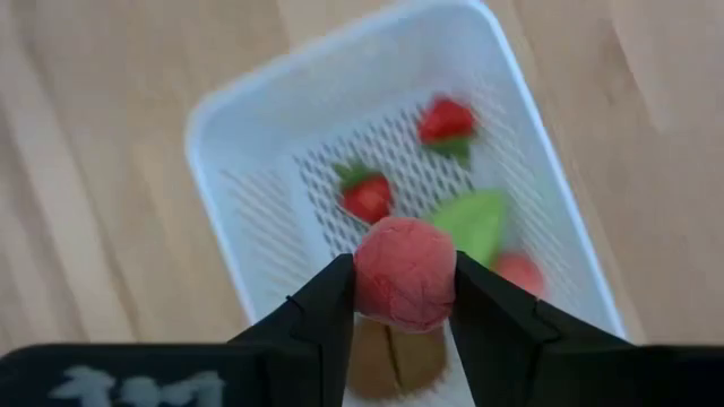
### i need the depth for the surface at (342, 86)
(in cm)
About 20.0 centimeters from the camera.

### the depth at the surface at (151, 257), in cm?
The depth is 27.8 centimeters.

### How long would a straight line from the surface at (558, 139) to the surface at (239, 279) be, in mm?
About 207 millimeters apart.

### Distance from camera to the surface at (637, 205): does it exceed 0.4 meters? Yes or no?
No.

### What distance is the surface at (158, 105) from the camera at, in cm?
It's about 27.6 centimeters away.

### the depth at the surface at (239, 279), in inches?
Approximately 6.6 inches.

